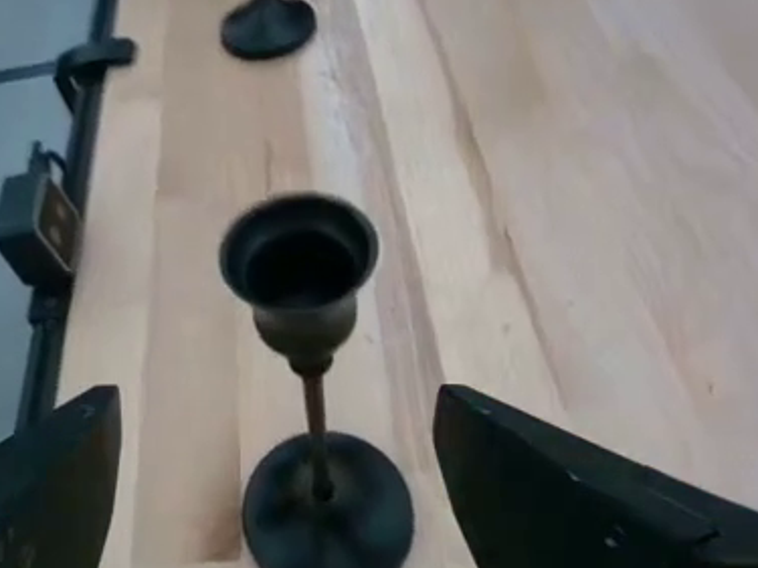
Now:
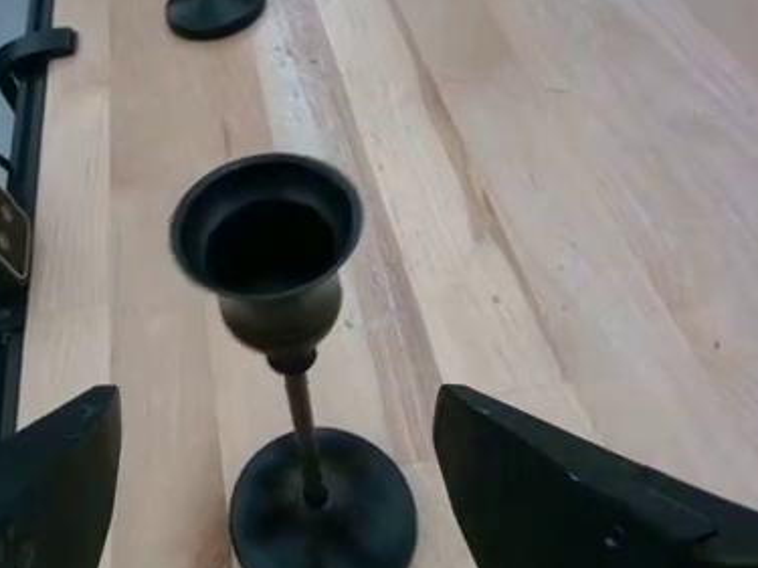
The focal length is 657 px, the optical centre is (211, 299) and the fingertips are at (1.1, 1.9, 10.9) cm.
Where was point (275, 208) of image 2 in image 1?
[307, 238]
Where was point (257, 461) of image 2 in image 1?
[273, 457]
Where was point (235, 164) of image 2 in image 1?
[277, 198]
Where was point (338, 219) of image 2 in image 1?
[358, 252]
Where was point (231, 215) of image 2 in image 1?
[270, 240]
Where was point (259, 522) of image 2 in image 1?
[270, 511]
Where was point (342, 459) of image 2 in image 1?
[349, 459]
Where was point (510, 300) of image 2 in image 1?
[519, 329]
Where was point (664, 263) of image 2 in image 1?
[667, 305]
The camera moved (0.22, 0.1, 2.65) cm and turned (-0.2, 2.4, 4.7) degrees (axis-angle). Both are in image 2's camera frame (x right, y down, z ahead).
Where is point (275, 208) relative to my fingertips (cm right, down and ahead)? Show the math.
Match in image 1: (307, 238)
Lens distortion: small
Without the rotation = (307, 238) rotated by (0.2, -2.4, -4.7) degrees = (274, 230)
Disparity in y = 230 - 208 = 22 px
Pixels from centre = 230 - 299 = -69 px
Depth = (focal length × move down - pixels from centre × move ahead) / disparity = (657 × 0.1 - (-69) × 2.65) / 22 = (65.7 - (-182.85)) / 22 = 248.55 / 22 = 11.3 cm
Right of the camera = (x - centre x) × depth / focal length = (275 - 211) × 11.3 / 657 = 1.1 cm
Down from the camera = (y - centre y) × depth / focal length = (208 - 299) × 11.3 / 657 = -1.6 cm
From the fingertips = (right, down, depth) - fingertips = (1.1, -1.6, 11.3) - (1.1, 1.9, 10.9) = (0.0, -3.5, 0.4) cm
Between the fingers? no
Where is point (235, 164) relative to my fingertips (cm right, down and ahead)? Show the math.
Match in image 1: (277, 198)
Lens distortion: small
Without the rotation = (277, 198) rotated by (0.2, -2.4, -4.7) degrees = (241, 192)
Disparity in y = 192 - 164 = 28 px
Pixels from centre = 192 - 299 = -107 px
Depth = (focal length × move down - pixels from centre × move ahead) / disparity = (657 × 0.1 - (-107) × 2.65) / 28 = (65.7 - (-283.55)) / 28 = 349.25 / 28 = 12.5 cm
Right of the camera = (x - centre x) × depth / focal length = (235 - 211) × 12.5 / 657 = 0.5 cm
Down from the camera = (y - centre y) × depth / focal length = (164 - 299) × 12.5 / 657 = -2.6 cm
From the fingertips = (right, down, depth) - fingertips = (0.5, -2.6, 12.5) - (1.1, 1.9, 10.9) = (-0.6, -4.5, 1.6) cm
Between the fingers? no
